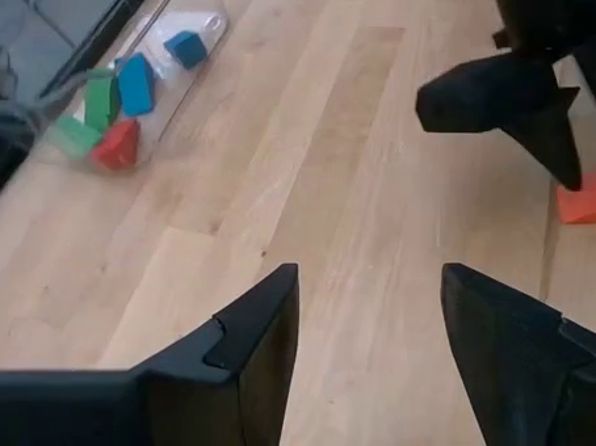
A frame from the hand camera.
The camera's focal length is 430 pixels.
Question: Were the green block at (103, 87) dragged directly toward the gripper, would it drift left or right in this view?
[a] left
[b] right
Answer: [b] right

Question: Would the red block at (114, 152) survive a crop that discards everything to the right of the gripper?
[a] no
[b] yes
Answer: [b] yes

